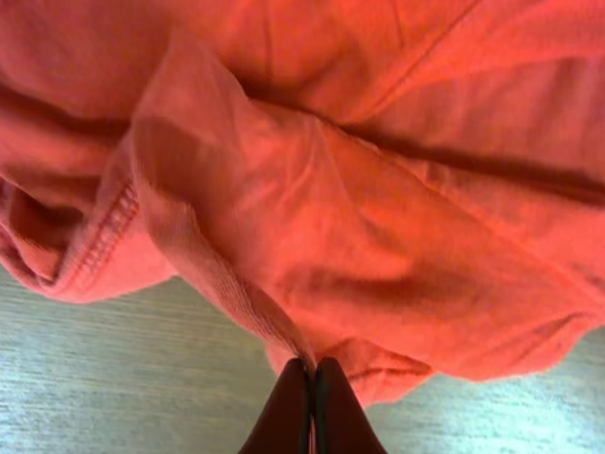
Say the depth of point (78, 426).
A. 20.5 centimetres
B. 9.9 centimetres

A. 20.5 centimetres

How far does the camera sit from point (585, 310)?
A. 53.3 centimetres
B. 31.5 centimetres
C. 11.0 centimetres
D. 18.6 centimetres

D. 18.6 centimetres

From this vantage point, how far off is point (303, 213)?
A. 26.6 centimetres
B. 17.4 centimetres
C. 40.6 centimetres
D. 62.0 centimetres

B. 17.4 centimetres

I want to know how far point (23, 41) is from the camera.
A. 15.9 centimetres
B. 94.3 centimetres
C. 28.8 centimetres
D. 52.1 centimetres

A. 15.9 centimetres

